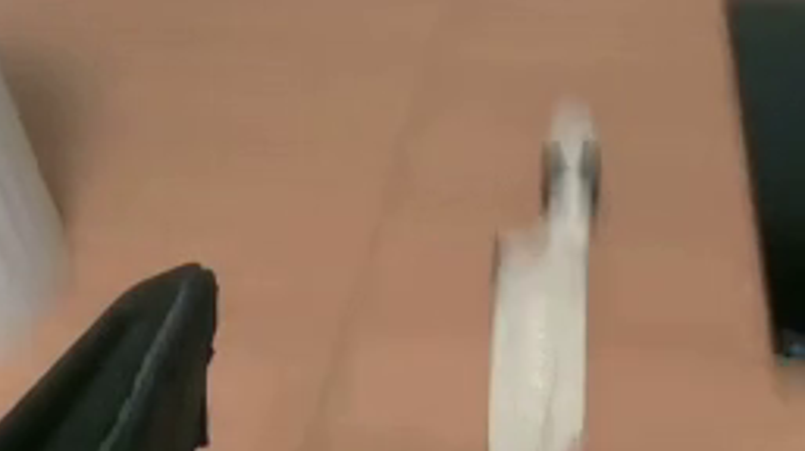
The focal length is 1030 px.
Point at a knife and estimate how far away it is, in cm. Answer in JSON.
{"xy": [540, 346], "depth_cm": 45.4}
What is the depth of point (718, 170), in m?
0.576
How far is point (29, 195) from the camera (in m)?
0.469
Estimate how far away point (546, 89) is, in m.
0.632
